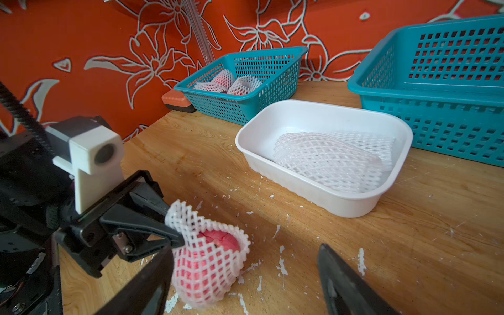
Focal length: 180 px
Prompt: Operator question: is the white tray located at x=289, y=116 on the right of the gripper? Answer yes or no.
Response: Yes.

Prompt: What's the camera's distance to the white tray located at x=289, y=116? Report lengths in cm.
Response: Depth: 39.8 centimetres.

